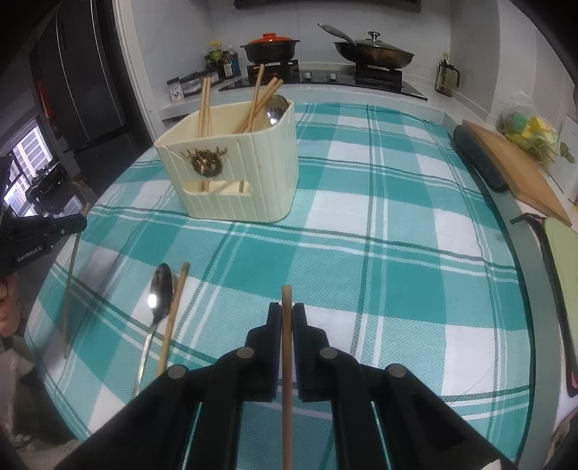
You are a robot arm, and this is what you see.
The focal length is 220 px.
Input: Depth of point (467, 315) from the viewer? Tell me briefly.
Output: From the lens, point (467, 315) is about 17.4cm away.
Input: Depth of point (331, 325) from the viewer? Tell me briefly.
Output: From the lens, point (331, 325) is about 19.5cm away.
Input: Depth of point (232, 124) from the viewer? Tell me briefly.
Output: From the lens, point (232, 124) is about 28.8cm away.
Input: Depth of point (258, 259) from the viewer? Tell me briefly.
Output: From the lens, point (258, 259) is about 24.9cm away.
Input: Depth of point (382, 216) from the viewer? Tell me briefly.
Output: From the lens, point (382, 216) is about 27.1cm away.
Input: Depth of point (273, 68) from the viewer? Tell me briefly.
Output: From the lens, point (273, 68) is about 68.0cm away.
